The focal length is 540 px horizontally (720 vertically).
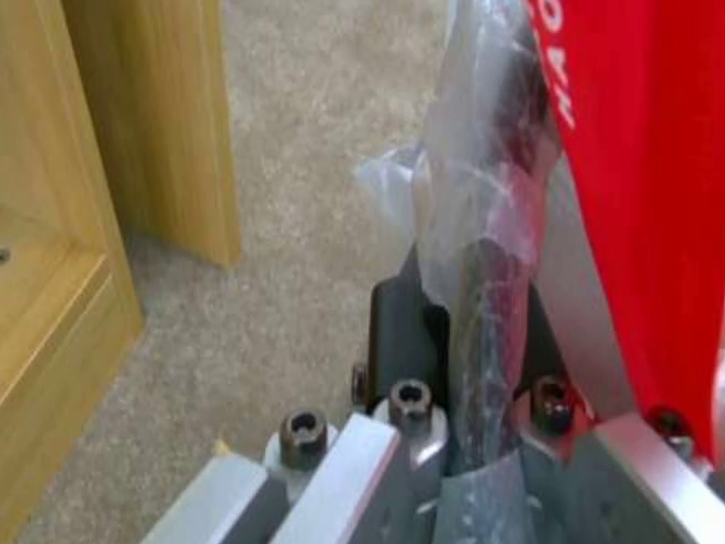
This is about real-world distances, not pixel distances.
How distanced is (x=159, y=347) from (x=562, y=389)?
0.45m

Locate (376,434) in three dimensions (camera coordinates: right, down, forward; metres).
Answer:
(0.003, 0.020, 0.088)

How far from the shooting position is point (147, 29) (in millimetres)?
425

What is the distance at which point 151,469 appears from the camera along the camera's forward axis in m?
0.44

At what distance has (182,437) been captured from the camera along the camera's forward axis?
45.3 centimetres

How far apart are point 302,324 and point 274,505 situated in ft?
1.43

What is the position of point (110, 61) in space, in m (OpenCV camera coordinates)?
(-0.211, -0.132, 0.459)

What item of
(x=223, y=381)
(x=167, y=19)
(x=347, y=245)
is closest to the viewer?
(x=167, y=19)

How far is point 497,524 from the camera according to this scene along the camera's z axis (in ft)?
0.30

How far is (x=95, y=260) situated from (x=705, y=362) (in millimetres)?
440

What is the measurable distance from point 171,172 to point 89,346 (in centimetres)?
13.9

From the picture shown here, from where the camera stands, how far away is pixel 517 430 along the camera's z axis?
9.8cm

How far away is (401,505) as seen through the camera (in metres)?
0.09

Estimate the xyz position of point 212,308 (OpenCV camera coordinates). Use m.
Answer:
(-0.143, 0.027, 0.522)

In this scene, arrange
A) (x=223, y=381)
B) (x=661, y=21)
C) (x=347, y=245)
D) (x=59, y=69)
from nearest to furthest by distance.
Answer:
(x=661, y=21), (x=59, y=69), (x=223, y=381), (x=347, y=245)

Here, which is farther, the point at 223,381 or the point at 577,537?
the point at 223,381

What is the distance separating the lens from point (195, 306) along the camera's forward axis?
1.707 ft

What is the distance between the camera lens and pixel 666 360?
0.244ft

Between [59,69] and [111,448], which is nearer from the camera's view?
[59,69]

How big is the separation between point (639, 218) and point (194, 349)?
1.560 feet

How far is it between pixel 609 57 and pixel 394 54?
2.384ft

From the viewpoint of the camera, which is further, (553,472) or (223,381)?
(223,381)

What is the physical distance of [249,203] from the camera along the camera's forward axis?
59.2 centimetres
